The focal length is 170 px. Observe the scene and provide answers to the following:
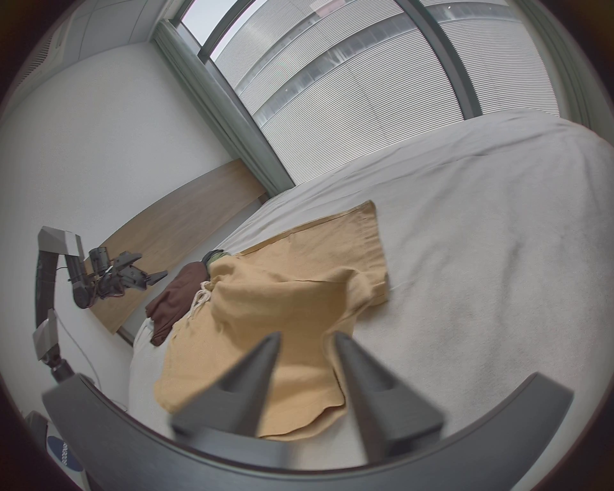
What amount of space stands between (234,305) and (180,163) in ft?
4.458

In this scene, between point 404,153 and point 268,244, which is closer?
point 268,244

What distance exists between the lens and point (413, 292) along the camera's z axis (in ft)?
0.422

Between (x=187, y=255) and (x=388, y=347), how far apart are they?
1.117 metres

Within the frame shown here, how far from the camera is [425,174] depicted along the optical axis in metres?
0.292

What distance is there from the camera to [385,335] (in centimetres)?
11.5

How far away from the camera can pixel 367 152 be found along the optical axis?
100.5 centimetres

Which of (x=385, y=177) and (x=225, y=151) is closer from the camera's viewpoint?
(x=385, y=177)

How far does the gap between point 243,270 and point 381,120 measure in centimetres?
117.8

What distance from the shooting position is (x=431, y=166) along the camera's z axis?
0.995ft

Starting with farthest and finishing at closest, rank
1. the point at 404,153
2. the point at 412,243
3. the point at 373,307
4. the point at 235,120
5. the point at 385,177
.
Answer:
the point at 235,120, the point at 404,153, the point at 385,177, the point at 412,243, the point at 373,307

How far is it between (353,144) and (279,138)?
1.966ft

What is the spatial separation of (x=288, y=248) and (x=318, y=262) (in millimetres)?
125

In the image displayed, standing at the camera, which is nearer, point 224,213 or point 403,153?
point 403,153

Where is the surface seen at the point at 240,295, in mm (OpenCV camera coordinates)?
(-73, 54, 170)

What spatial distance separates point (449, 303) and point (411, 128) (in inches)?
46.28

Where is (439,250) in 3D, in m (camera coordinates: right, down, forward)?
(0.137, 0.005, 0.143)

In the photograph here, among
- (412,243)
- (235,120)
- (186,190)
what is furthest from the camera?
(235,120)

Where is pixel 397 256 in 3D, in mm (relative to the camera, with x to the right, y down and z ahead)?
(103, 12, 172)

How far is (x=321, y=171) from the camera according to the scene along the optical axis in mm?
1226

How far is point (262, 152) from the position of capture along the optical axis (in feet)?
3.899

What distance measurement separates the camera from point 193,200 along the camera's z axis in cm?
97.0

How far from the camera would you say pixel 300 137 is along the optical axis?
1122 mm
